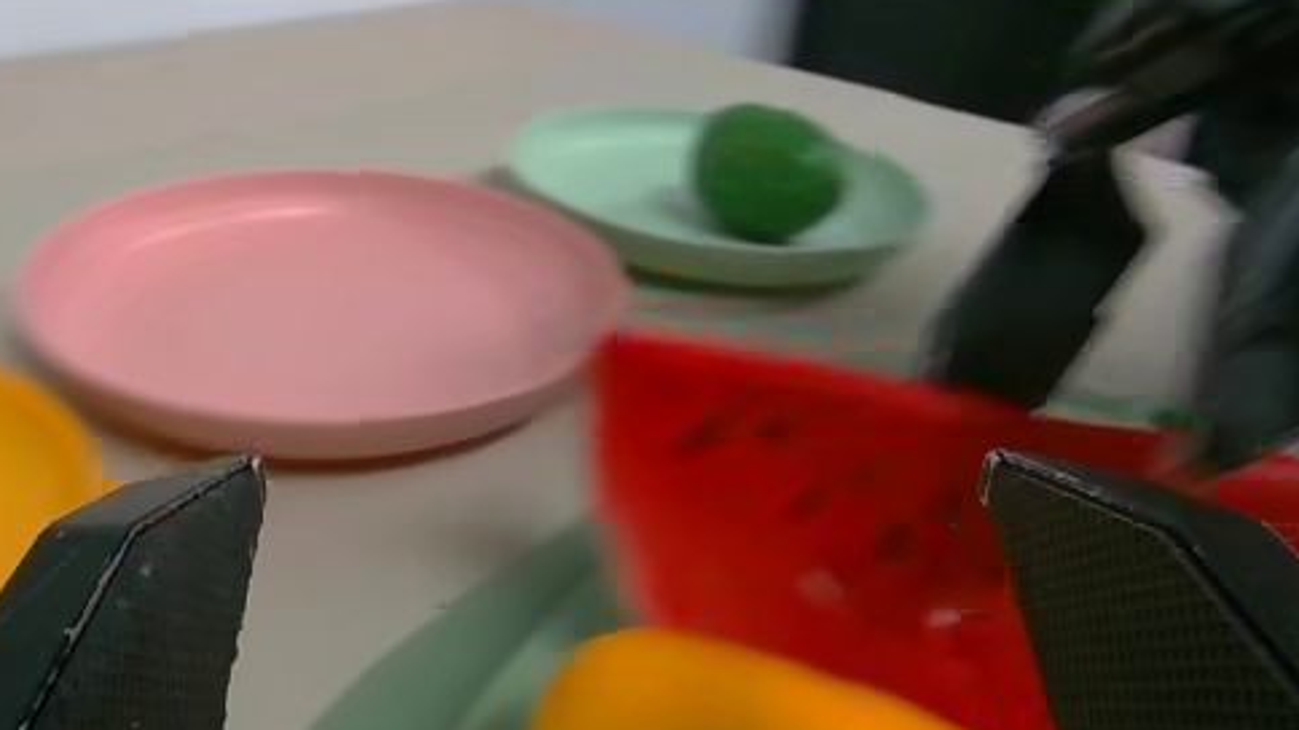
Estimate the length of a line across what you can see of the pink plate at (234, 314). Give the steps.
Physical size ≈ 18.6 cm
Opposite edges: (20, 314), (618, 314)
Size in the image = 618 − 20 = 598 px
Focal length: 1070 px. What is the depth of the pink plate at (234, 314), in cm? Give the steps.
Depth = focal length × physical size ÷ size in the image = 1070 × 18.6 ÷ 598 = 33.3 cm
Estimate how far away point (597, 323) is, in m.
0.351
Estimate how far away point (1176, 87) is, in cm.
18.0
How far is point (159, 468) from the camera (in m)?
0.286
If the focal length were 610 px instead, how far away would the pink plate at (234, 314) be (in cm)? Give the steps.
Depth = focal length × physical size ÷ size in the image = 610 × 18.6 ÷ 598 = 19.0 cm
